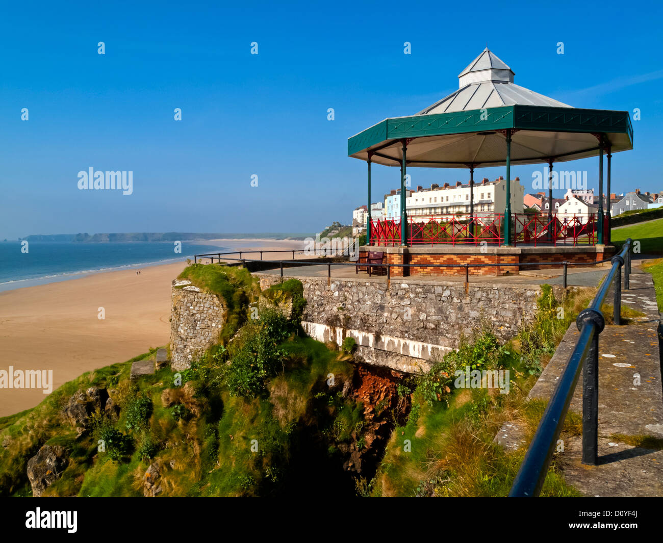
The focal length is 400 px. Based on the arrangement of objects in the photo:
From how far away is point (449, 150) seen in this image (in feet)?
54.3

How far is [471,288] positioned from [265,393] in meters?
5.70

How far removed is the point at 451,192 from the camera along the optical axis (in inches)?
3044

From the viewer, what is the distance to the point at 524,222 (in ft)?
48.7

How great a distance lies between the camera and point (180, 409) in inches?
437

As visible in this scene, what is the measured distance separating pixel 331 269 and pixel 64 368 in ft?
57.3

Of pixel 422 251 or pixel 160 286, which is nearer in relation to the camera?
pixel 422 251

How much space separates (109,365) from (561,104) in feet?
75.9

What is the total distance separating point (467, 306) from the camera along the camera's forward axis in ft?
29.9

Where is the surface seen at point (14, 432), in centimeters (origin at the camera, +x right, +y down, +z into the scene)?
(-1168, 594, 1469)

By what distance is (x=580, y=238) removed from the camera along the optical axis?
21953mm

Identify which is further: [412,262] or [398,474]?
[412,262]

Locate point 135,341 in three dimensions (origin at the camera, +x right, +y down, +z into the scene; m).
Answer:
(-13.43, 4.78, 27.30)

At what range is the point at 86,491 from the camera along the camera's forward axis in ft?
38.4

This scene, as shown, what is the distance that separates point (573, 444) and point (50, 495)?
14850 millimetres

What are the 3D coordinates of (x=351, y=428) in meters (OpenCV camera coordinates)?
(0.49, 3.89, 9.87)

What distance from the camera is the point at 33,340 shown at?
89.9ft

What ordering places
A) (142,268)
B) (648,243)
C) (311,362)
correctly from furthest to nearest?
1. (142,268)
2. (648,243)
3. (311,362)

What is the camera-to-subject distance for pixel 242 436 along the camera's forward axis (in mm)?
9750

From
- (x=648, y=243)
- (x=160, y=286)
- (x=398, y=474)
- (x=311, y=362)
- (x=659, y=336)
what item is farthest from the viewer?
(x=160, y=286)

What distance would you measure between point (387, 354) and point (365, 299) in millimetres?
1509

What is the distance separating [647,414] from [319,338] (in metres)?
8.61

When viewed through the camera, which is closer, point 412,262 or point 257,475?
point 257,475
